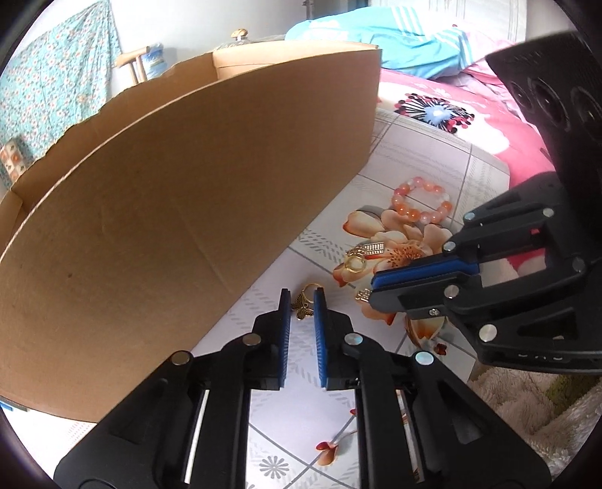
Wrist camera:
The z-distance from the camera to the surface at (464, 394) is 1.7 in.
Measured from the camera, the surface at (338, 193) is 7.2 in away.
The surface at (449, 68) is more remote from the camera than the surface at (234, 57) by 8.1 in.
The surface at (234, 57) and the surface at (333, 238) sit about 9.3 in from each other.
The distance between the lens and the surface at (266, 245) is 5.0 in.
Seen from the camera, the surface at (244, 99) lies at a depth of 2.5 in.
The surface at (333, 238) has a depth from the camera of 6.2 in.
